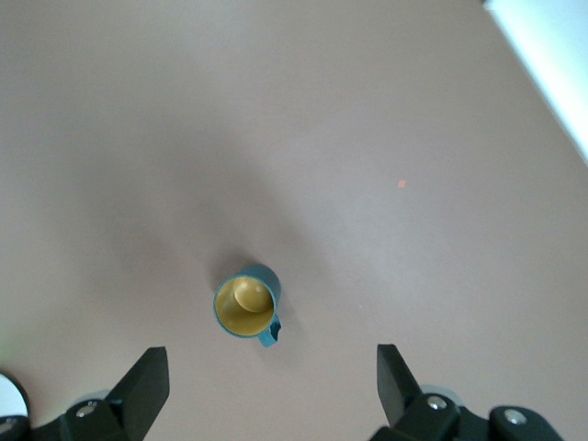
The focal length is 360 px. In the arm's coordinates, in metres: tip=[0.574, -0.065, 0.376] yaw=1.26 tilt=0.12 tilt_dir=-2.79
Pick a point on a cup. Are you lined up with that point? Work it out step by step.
Cup: at (245, 299)
Spot straight below the gripper: (304, 255)
Error right in the picture ≈ -0.089 m
Error up in the picture ≈ -0.065 m
Picture right, in the arm's axes = (cos(yaw), sin(yaw)) = (cos(1.26), sin(1.26)) = (0.306, 0.952)
Picture up, in the arm's axes = (-sin(yaw), cos(yaw)) = (-0.952, 0.306)
Move = error right × picture right + error up × picture up = -0.089 × (0.306, 0.952) + (-0.065) × (-0.952, 0.306) = (0.035, -0.105) m
Target = tip + move = (0.574, -0.065) + (0.035, -0.105) = (0.609, -0.170) m
Distance to move = √(0.035² + (-0.105)²) = 0.111 m
Lined up (within 0.02 m)? 0.111 ≥ 0.02, so no
